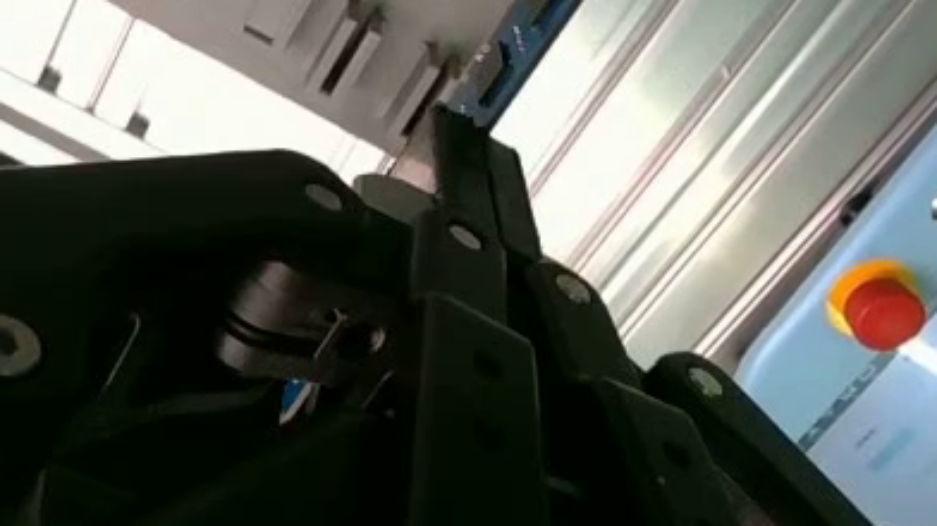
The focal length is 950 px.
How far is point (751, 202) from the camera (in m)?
0.415
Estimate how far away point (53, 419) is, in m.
0.070
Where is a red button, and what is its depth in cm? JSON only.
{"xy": [883, 312], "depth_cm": 37.9}
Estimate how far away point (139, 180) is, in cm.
9.9
